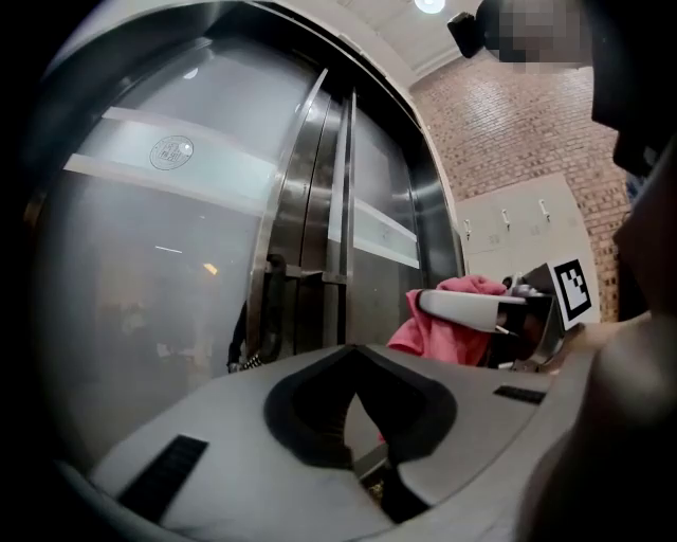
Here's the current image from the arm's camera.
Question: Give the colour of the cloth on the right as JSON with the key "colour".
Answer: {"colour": "pink"}

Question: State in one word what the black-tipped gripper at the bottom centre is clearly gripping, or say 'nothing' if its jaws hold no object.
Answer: Nothing

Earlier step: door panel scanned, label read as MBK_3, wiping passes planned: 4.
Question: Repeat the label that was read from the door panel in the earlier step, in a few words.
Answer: The label was MBK_3

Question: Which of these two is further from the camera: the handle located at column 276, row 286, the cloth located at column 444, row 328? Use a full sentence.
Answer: When the handle located at column 276, row 286 and the cloth located at column 444, row 328 are compared by camera distance, the farther is the handle.

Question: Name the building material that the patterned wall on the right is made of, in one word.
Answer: Brick

